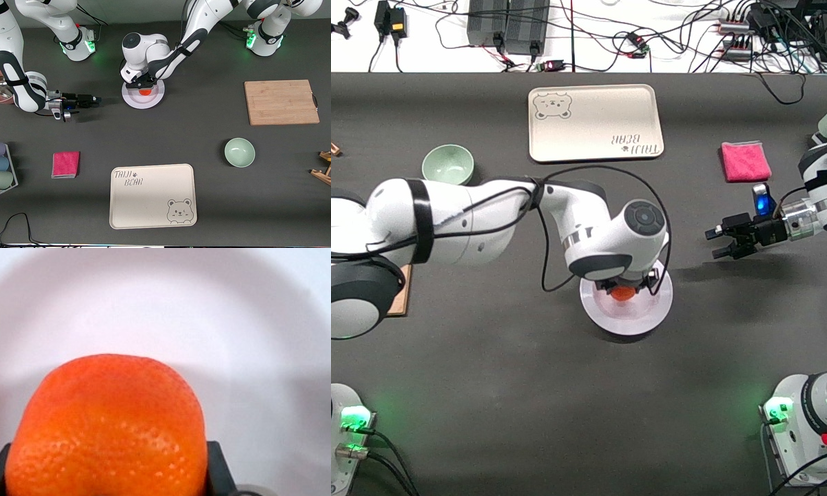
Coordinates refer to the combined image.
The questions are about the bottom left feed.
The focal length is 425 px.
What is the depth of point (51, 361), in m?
0.178
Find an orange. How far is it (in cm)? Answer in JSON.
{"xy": [107, 462], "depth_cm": 11.8}
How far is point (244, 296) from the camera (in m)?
0.169
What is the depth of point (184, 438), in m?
0.127
